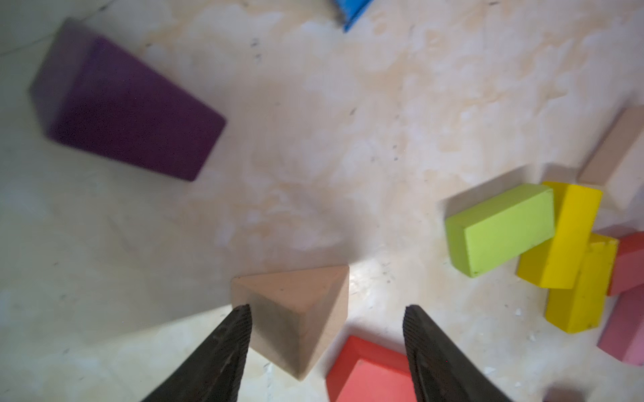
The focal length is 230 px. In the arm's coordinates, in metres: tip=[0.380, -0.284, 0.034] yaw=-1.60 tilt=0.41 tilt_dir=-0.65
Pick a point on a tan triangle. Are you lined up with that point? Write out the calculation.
Tan triangle: at (295, 312)
Going straight down, the gripper lands at: (324, 320)
Gap right in the picture: about -0.013 m
Gap up in the picture: about 0.012 m
Picture right, in the arm's axes = (cos(yaw), sin(yaw)) = (cos(-1.60), sin(-1.60)) = (-0.029, -1.000)
Picture up, in the arm's axes = (-sin(yaw), cos(yaw)) = (1.000, -0.029)
Move = gap right * picture right + gap up * picture up = -0.013 * (-0.029, -1.000) + 0.012 * (1.000, -0.029) = (0.012, 0.013) m
New position = tip + move = (0.380, -0.284) + (0.012, 0.013) = (0.392, -0.271) m
Length of the move = sqrt(0.012^2 + 0.013^2) = 0.018 m
Lined up (within 0.02 m)? 0.018 < 0.02, so yes
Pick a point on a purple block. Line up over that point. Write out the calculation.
Purple block: at (128, 115)
Going straight down, the gripper lands at: (324, 320)
Gap right in the picture: about -0.061 m
Gap up in the picture: about 0.076 m
Picture right, in the arm's axes = (cos(yaw), sin(yaw)) = (cos(-1.60), sin(-1.60)) = (-0.029, -1.000)
Picture up, in the arm's axes = (-sin(yaw), cos(yaw)) = (1.000, -0.029)
Move = gap right * picture right + gap up * picture up = -0.061 * (-0.029, -1.000) + 0.076 * (1.000, -0.029) = (0.078, 0.059) m
New position = tip + move = (0.380, -0.284) + (0.078, 0.059) = (0.458, -0.225) m
Length of the move = sqrt(0.078^2 + 0.059^2) = 0.098 m
Lined up to begin with (within 0.02 m)? 0.098 >= 0.02, so no
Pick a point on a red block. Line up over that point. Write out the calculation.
Red block: at (370, 376)
Going straight down, the gripper lands at: (324, 320)
Gap right in the picture: about 0.026 m
Gap up in the picture: about -0.040 m
Picture right, in the arm's axes = (cos(yaw), sin(yaw)) = (cos(-1.60), sin(-1.60)) = (-0.029, -1.000)
Picture up, in the arm's axes = (-sin(yaw), cos(yaw)) = (1.000, -0.029)
Move = gap right * picture right + gap up * picture up = 0.026 * (-0.029, -1.000) + (-0.040) * (1.000, -0.029) = (-0.041, -0.025) m
New position = tip + move = (0.380, -0.284) + (-0.041, -0.025) = (0.339, -0.309) m
Length of the move = sqrt((-0.041)^2 + (-0.025)^2) = 0.048 m
Lined up to begin with (within 0.02 m)? 0.048 >= 0.02, so no
